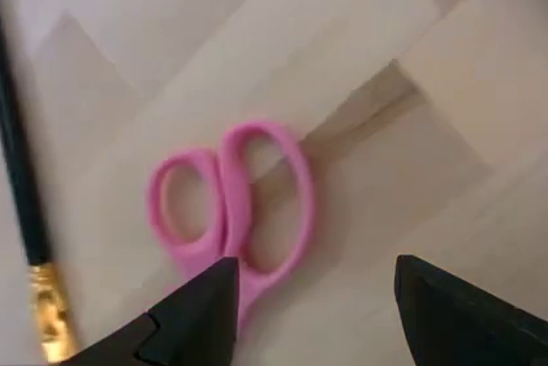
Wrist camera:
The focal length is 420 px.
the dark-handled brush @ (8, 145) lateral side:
Left
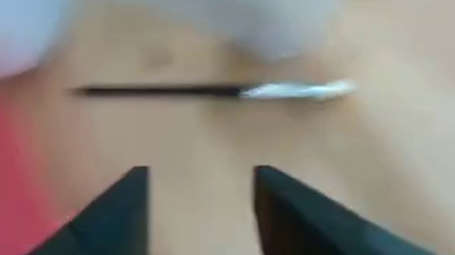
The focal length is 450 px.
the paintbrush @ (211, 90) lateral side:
Right
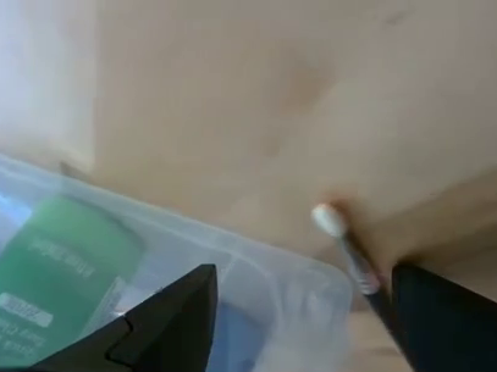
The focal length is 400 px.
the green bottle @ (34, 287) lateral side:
Left
